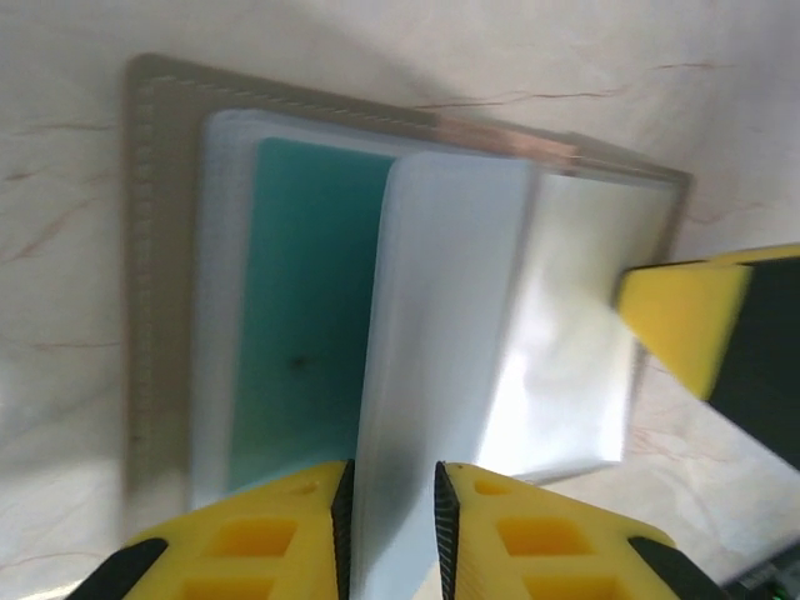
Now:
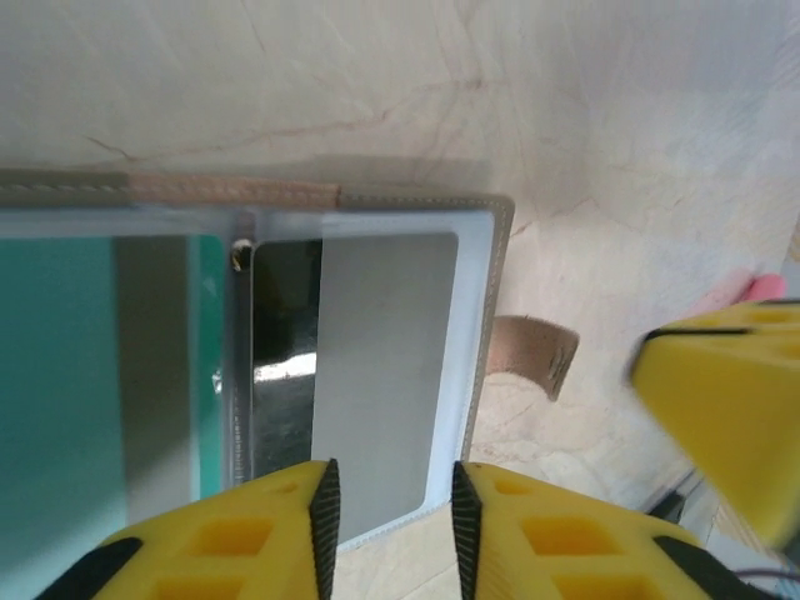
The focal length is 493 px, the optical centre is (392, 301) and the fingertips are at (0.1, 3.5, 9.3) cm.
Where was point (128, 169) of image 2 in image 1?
[438, 112]
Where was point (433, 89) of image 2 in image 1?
[669, 68]
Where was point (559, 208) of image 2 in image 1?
[755, 199]
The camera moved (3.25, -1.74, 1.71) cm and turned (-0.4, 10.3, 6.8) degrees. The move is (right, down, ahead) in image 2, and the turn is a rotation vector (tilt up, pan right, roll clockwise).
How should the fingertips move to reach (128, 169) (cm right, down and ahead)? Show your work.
In image 1: (438, 112)
Lens distortion: small
Without the rotation = (438, 112) rotated by (0.4, -10.3, -6.8) degrees = (326, 109)
Shift in x = 326 − 128 = 198 px
Pixels from centre = 326 − 392 = -66 px
Depth = (focal length × move right − pixels from centre × move ahead) ÷ shift = (493 × 3.25 − (-66) × 1.71) ÷ 198 = (1602.25 − (-112.86)) ÷ 198 = 1715.11 ÷ 198 = 8.7 cm
Right of the camera = (x − centre x) × depth ÷ focal length = (128 − 392) × 8.7 ÷ 493 = -4.7 cm
Down from the camera = (y − centre y) × depth ÷ focal length = (169 − 301) × 8.7 ÷ 493 = -2.3 cm
From the fingertips = (right, down, depth) − fingertips = (-4.7, -2.3, 8.7) − (0.1, 3.5, 9.3) = (-4.8, -5.8, -0.6) cm
Would the fingertips close on that exact spot? no
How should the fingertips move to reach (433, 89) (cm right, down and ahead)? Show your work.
In image 1: (669, 68)
Lens distortion: small
Without the rotation = (669, 68) rotated by (0.4, -10.3, -6.8) degrees = (536, 57)
Shift in x = 536 − 433 = 103 px
Pixels from centre = 536 − 392 = 144 px
Depth = (focal length × move right − pixels from centre × move ahead) ÷ shift = (493 × 3.25 − 144 × 1.71) ÷ 103 = (1602.25 − 246.24) ÷ 103 = 1356.01 ÷ 103 = 13.2 cm
Right of the camera = (x − centre x) × depth ÷ focal length = (433 − 392) × 13.2 ÷ 493 = 1.1 cm
Down from the camera = (y − centre y) × depth ÷ focal length = (89 − 301) × 13.2 ÷ 493 = -5.7 cm
From the fingertips = (right, down, depth) − fingertips = (1.1, -5.7, 13.2) − (0.1, 3.5, 9.3) = (1.0, -9.2, 3.9) cm
Would the fingertips close on that exact spot? no
